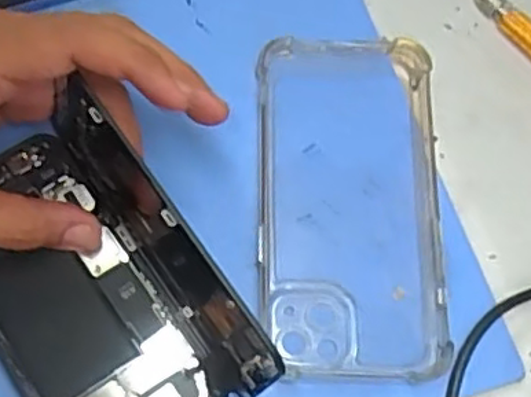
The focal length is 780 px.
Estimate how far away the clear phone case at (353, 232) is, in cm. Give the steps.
Opposite edges: (353, 42), (355, 380)
Physical size ≈ 14.6 cm
Size in the image = sqrt((355 - 353)^2 + (380 - 42)^2) = 338 px
Distance = focal length * physical size / size in the image = 780 * 14.6 / 338 = 33.7 cm
